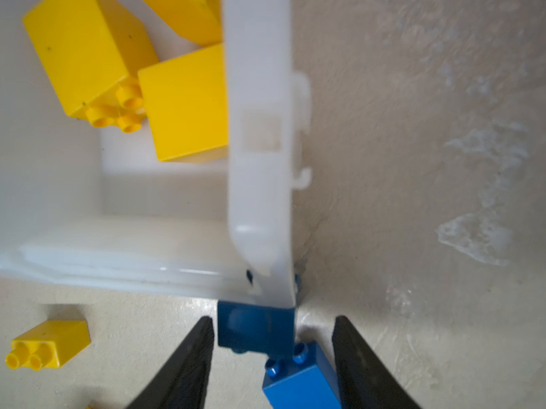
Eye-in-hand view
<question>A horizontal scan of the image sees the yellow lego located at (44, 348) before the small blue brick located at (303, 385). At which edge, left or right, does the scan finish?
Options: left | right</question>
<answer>right</answer>
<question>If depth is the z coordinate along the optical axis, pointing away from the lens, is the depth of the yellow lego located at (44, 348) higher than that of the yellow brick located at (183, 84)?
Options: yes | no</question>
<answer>yes</answer>
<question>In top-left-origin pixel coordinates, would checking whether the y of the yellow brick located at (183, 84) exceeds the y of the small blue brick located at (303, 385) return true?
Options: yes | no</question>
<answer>no</answer>
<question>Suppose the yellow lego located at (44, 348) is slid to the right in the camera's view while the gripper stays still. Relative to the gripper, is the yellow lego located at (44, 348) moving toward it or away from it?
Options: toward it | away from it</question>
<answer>toward it</answer>
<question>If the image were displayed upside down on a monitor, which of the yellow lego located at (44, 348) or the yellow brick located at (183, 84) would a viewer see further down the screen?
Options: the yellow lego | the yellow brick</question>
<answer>the yellow brick</answer>
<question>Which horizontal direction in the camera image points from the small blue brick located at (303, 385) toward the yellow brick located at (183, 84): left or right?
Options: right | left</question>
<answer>left</answer>
